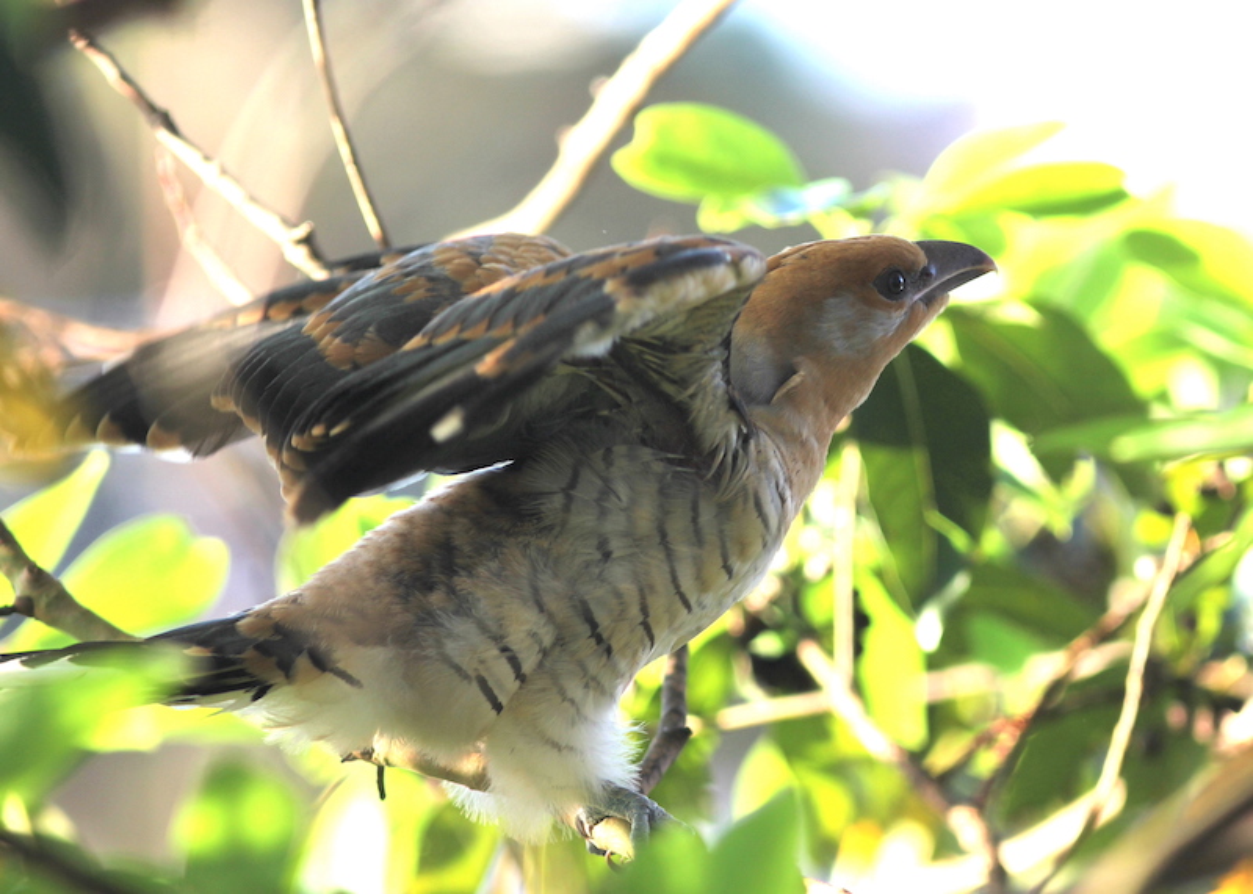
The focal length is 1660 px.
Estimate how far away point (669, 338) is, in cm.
50.5
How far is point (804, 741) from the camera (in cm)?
69.4
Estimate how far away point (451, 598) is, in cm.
55.6
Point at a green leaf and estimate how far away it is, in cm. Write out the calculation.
Position in the image: (924, 467)
Opposite edges: (918, 348), (931, 589)
Span in the image = √((931 − 918)² + (589 − 348)²) = 241 px
True span ≈ 9.0 cm
Distance = focal length × true span / span in the image = 1660 × 9.0 / 241 = 62.0 cm
